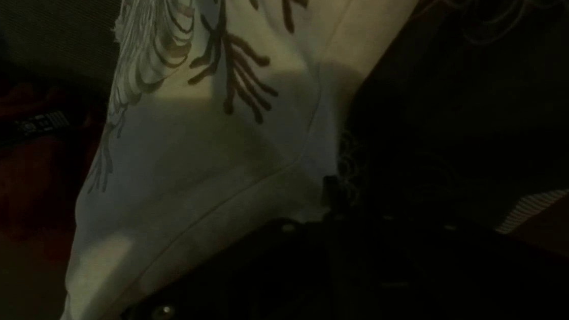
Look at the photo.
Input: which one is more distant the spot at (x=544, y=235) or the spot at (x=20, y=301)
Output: the spot at (x=20, y=301)
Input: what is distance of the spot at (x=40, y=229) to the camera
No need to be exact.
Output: approx. 77cm
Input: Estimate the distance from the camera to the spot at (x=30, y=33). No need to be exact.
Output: approx. 70cm
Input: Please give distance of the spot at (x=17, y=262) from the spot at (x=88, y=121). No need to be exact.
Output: approx. 34cm
